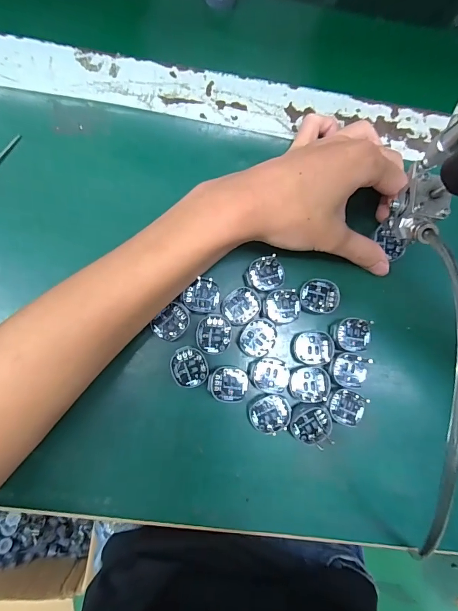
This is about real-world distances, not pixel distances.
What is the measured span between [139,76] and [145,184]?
0.087m

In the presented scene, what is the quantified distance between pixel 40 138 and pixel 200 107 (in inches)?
4.87

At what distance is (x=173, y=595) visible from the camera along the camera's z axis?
0.309m

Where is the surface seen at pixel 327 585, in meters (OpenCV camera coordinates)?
(0.089, 0.255, 0.325)

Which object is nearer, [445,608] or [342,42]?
[342,42]

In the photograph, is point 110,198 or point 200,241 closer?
point 200,241

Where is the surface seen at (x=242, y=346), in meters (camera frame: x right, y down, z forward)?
(0.009, 0.029, 0.255)

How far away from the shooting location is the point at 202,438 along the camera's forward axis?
254mm

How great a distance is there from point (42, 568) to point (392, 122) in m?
0.971

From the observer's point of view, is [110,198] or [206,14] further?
[206,14]

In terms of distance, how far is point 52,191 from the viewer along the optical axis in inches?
10.71

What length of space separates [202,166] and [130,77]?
0.090m

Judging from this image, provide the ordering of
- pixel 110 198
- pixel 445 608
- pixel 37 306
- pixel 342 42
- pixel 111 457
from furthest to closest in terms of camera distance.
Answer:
pixel 445 608 > pixel 342 42 > pixel 110 198 > pixel 111 457 > pixel 37 306

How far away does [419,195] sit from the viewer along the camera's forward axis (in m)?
0.203

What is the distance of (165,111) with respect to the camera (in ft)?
0.923

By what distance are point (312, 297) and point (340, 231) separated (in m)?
0.052

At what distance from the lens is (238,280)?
0.261m

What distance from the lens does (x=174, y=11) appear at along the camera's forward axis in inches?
12.37

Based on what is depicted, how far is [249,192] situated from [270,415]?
150 mm

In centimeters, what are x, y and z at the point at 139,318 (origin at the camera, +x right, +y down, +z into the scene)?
(-5.3, 0.8, 21.2)

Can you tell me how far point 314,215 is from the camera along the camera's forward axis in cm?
22.3

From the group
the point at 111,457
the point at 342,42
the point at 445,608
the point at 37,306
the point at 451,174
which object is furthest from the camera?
the point at 445,608

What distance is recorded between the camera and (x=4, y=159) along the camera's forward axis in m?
0.266
